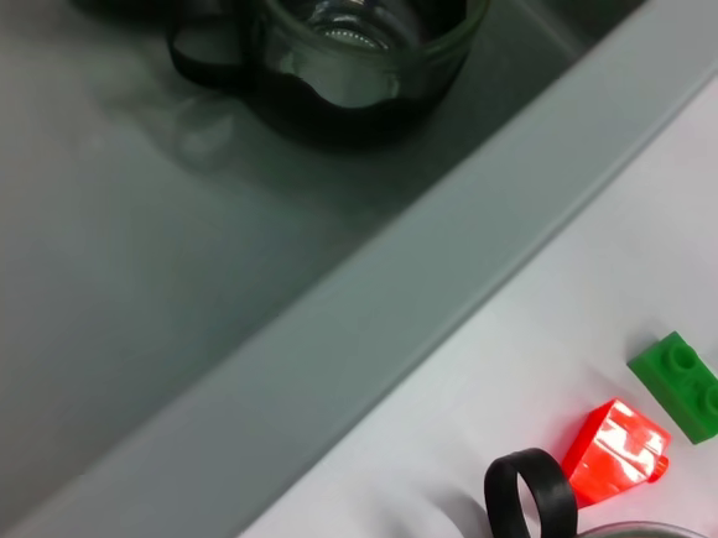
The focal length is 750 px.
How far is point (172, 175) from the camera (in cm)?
24.3
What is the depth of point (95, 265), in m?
0.227
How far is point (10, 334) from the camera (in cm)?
21.5
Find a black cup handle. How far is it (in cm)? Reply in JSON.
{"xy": [540, 470], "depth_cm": 18.3}
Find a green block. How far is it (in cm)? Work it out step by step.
Location: (670, 367)
Opposite edges: (663, 406), (708, 369)
Size in pixels = sqrt((708 - 663)**2 + (406 - 369)**2) = 58 px
True size ~ 1.7 cm
Depth = focal length * true size / size in pixels = 750 * 1.7 / 58 = 22.0 cm
